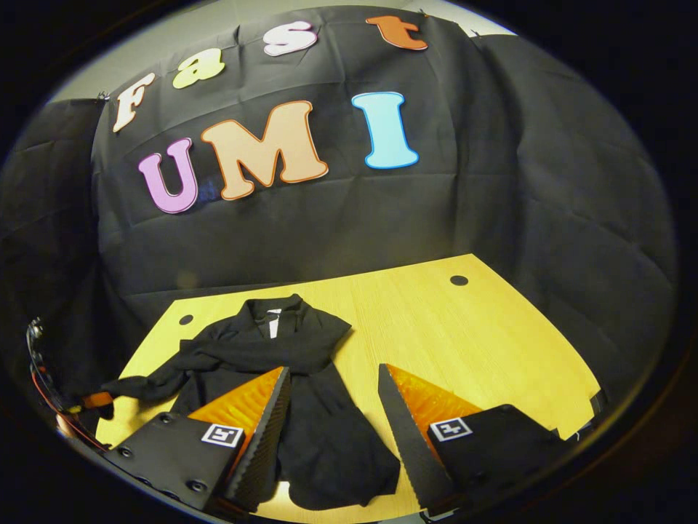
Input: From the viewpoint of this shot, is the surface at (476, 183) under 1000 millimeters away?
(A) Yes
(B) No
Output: (A) Yes
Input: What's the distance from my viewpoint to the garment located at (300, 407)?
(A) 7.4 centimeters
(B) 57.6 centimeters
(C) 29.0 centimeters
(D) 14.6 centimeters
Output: (C) 29.0 centimeters
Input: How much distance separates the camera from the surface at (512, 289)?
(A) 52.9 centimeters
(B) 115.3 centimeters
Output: (A) 52.9 centimeters
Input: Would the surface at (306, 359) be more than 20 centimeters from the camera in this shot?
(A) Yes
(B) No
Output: (A) Yes
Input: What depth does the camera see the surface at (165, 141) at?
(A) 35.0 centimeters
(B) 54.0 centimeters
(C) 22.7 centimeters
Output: (B) 54.0 centimeters
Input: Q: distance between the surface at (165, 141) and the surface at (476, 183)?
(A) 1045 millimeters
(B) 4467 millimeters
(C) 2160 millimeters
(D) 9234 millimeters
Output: (A) 1045 millimeters
